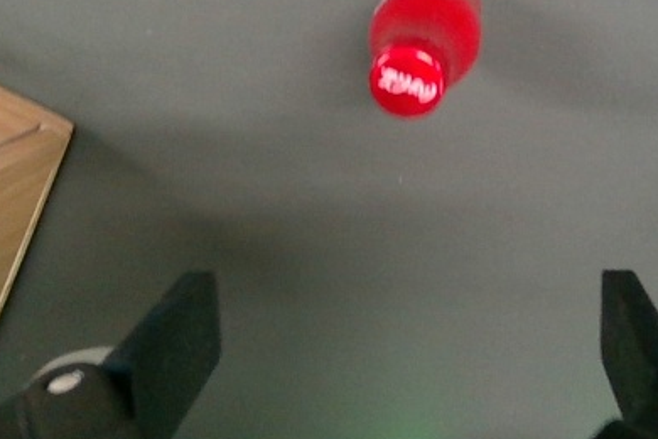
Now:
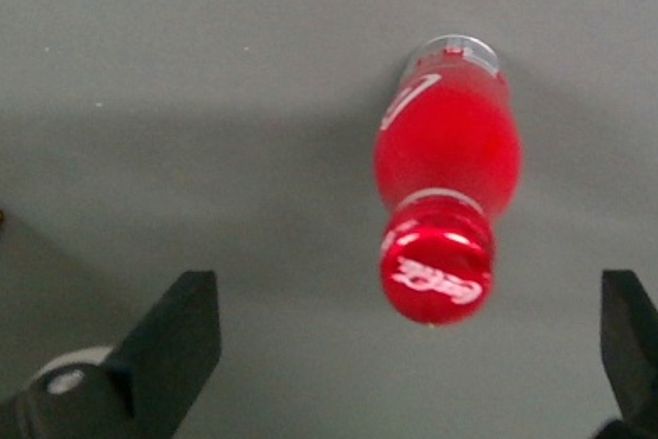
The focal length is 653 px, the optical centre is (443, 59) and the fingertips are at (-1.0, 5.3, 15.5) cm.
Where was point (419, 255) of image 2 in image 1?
[394, 65]
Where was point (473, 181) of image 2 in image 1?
[439, 34]
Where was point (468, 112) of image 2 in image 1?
out of view
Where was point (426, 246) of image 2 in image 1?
[400, 61]
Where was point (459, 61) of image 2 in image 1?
out of view
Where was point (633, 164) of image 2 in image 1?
[590, 64]
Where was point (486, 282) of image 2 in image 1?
[442, 87]
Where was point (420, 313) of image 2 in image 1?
[396, 109]
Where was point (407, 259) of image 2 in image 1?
[386, 68]
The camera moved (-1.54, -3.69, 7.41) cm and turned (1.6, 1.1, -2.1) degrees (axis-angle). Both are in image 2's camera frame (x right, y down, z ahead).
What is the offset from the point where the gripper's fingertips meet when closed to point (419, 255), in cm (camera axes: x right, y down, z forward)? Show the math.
Match in image 1: (394, 65)
Lens distortion: small
Without the rotation = (394, 65) rotated by (-1.6, -1.1, 2.1) degrees = (381, 81)
Parallax in y = 81 - 255 = -174 px
Pixels from centre = 81 - 59 = 22 px
Depth = (focal length * move down - pixels from centre * move ahead) / parallax = (653 * (-3.69) - 22 * 7.41) / (-174) = (-2409.57 - 163.02) / (-174) = -2572.59 / (-174) = 14.8 cm
Right of the camera = (x - centre x) * depth / focal length = (419 - 443) * 14.8 / 653 = -0.5 cm
Down from the camera = (y - centre y) * depth / focal length = (255 - 59) * 14.8 / 653 = 4.4 cm
Offset = (right, down, depth) - fingertips = (-0.5, 4.4, 14.8) - (-1.0, 5.3, 15.5) = (0.5, -0.9, -0.7) cm
Would the fingertips close on that exact spot? yes
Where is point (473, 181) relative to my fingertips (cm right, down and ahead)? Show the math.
Match in image 1: (439, 34)
Lens distortion: small
Without the rotation = (439, 34) rotated by (-1.6, -1.1, 2.1) degrees = (427, 52)
Parallax in y = 52 - 181 = -129 px
Pixels from centre = 52 - 59 = -7 px
Depth = (focal length * move down - pixels from centre * move ahead) / parallax = (653 * (-3.69) - (-7) * 7.41) / (-129) = (-2409.57 - (-51.87)) / (-129) = -2357.7 / (-129) = 18.3 cm
Right of the camera = (x - centre x) * depth / focal length = (473 - 443) * 18.3 / 653 = 0.8 cm
Down from the camera = (y - centre y) * depth / focal length = (181 - 59) * 18.3 / 653 = 3.4 cm
Offset = (right, down, depth) - fingertips = (0.8, 3.4, 18.3) - (-1.0, 5.3, 15.5) = (1.8, -1.9, 2.8) cm
Would the fingertips close on that exact spot? no
